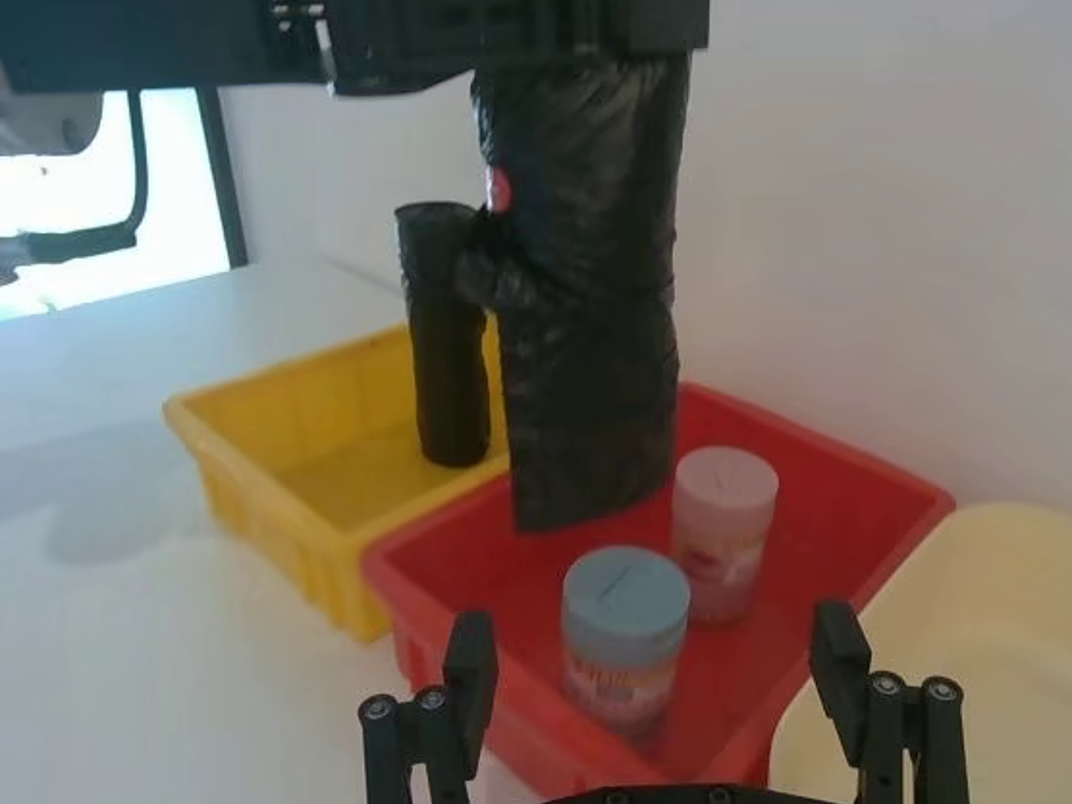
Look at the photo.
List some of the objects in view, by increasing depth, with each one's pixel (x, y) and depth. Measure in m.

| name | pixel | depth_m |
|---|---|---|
| jar with grey lid | [625, 610] | 0.286 |
| jar with pink lid | [723, 498] | 0.352 |
| red plastic bin | [847, 517] | 0.421 |
| yellow plastic bin | [313, 459] | 0.490 |

